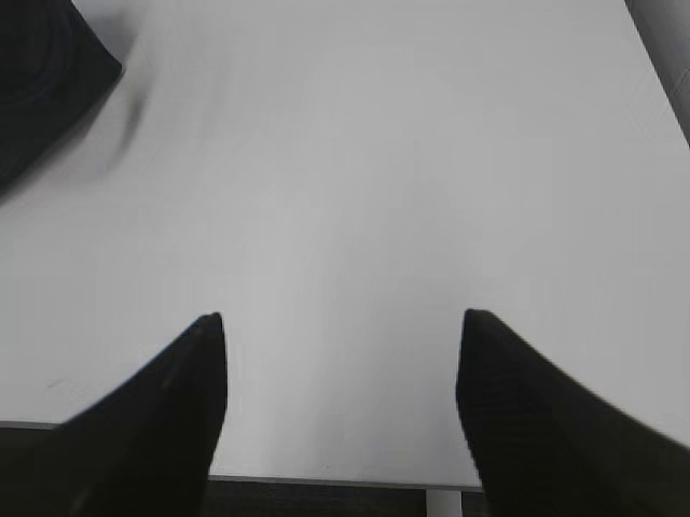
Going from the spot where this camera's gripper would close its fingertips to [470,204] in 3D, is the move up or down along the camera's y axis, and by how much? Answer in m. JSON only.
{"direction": "up", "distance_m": 0.053}

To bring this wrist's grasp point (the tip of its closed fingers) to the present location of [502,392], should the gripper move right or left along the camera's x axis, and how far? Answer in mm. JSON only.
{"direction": "right", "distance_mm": 29}

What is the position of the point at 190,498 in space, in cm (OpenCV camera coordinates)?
(-2.8, 4.7, 9.6)

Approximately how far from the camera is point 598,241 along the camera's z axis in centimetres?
40.5

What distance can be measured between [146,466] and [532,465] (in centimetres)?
5.7

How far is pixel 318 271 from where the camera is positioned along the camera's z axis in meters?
0.387

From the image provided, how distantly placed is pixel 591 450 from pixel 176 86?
49.4 cm

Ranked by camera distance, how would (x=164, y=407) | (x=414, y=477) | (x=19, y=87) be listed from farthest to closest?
(x=19, y=87) > (x=414, y=477) > (x=164, y=407)

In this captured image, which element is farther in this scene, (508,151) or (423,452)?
(508,151)

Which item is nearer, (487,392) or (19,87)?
(487,392)

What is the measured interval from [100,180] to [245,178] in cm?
11.4

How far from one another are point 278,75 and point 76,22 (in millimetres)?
173

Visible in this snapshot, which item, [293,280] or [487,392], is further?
[293,280]

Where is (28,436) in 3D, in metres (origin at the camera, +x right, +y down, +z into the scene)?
(-0.193, 0.120, 0.323)

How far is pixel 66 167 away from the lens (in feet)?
1.423

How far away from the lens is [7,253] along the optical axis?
38.7 cm

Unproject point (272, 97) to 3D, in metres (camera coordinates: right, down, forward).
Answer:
(-0.069, -0.131, 0.489)

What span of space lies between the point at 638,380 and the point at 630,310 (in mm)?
51

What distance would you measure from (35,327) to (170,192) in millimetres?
136

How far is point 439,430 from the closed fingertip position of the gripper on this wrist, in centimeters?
23.0

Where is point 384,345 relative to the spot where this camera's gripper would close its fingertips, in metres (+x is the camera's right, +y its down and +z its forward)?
(0.026, 0.046, 0.234)

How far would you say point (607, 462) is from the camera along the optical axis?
0.066 meters

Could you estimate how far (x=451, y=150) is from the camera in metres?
0.458

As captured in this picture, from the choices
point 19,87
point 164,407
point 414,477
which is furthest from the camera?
point 19,87

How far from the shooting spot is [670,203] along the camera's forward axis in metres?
0.428

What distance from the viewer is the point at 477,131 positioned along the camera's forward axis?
0.472 meters

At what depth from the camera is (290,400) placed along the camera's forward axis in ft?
1.092
